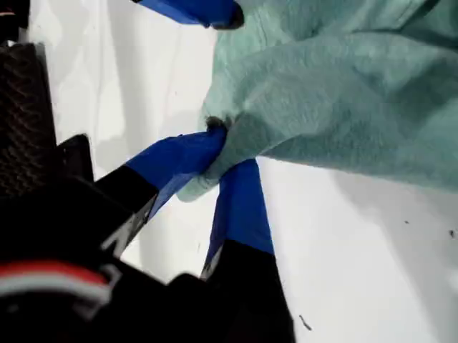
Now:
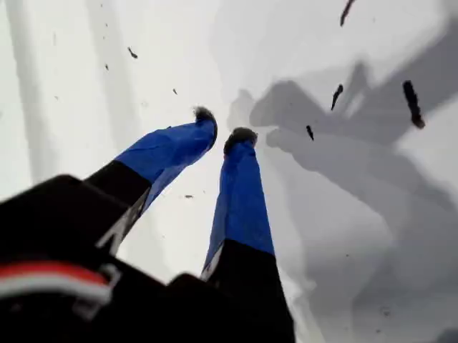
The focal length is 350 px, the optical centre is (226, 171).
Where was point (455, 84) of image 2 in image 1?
out of view
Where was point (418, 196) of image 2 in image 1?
out of view
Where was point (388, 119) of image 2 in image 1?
out of view
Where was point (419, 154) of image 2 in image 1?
out of view
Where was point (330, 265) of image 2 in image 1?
out of view
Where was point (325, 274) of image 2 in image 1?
out of view
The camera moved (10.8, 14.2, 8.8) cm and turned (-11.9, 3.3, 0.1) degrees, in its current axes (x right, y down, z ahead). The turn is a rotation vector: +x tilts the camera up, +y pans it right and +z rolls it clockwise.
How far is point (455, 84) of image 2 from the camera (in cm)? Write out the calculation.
Match in image 1: out of view, so can't triangulate
Depth by eye ≈ 11.1 cm
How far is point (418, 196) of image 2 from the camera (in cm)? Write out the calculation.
Match in image 1: out of view, so can't triangulate
Depth by eye ≈ 12.8 cm
